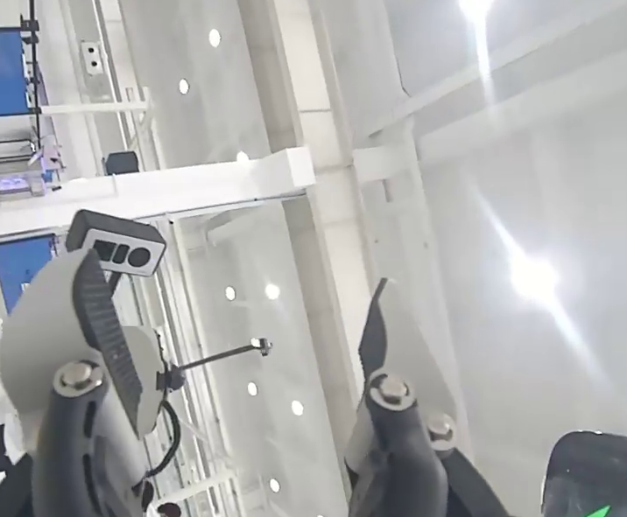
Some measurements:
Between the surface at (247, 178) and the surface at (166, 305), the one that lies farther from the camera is the surface at (166, 305).
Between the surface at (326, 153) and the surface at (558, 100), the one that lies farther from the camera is the surface at (326, 153).
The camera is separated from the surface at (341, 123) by 5.01m.
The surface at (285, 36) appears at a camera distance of 4.71m.
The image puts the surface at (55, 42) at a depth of 4.72m.
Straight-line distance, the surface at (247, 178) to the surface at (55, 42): 2.94m.
